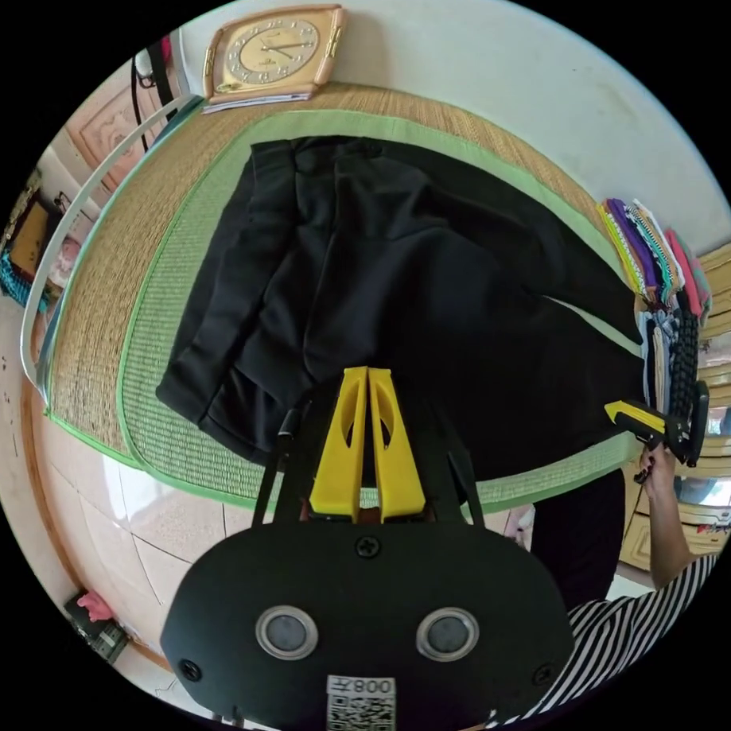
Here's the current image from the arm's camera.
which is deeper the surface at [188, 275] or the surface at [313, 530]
surface at [188, 275]
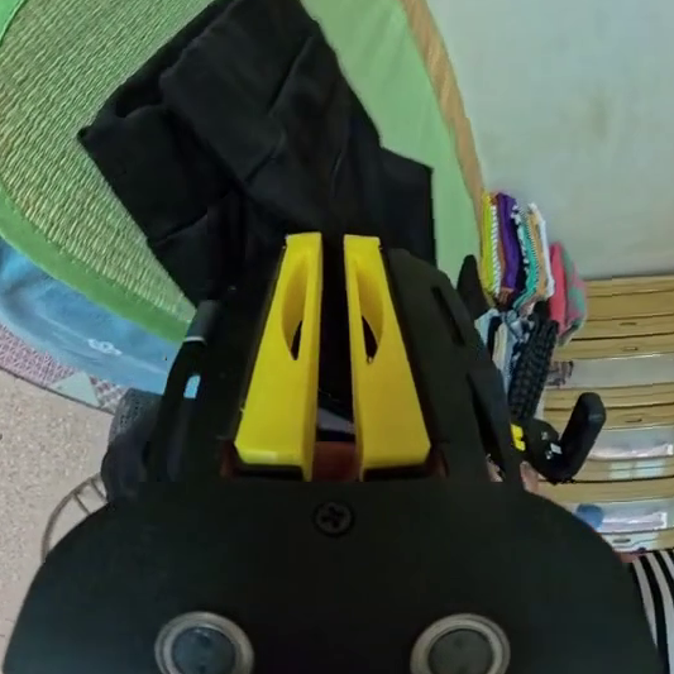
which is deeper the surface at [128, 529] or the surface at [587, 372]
surface at [587, 372]
